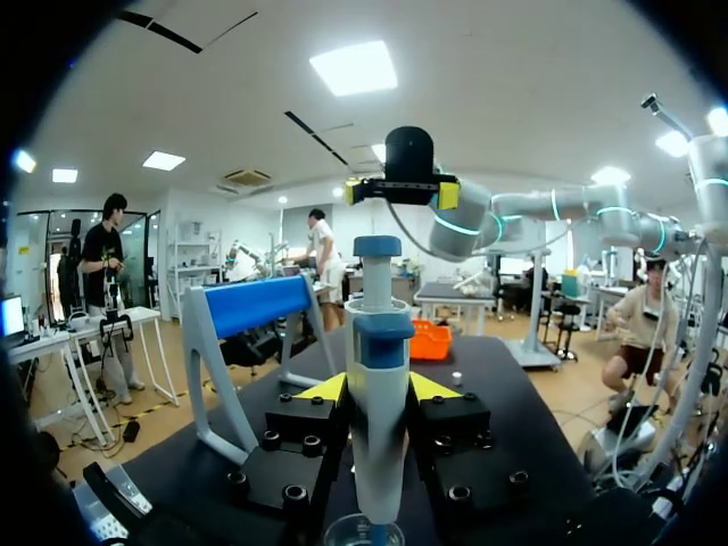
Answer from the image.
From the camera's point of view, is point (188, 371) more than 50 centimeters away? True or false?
false
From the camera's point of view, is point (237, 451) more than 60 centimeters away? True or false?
false
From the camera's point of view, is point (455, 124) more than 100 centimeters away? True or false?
true
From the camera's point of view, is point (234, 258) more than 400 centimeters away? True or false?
false
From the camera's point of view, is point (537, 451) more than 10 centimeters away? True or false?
true
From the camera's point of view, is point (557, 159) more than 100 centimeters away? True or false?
true
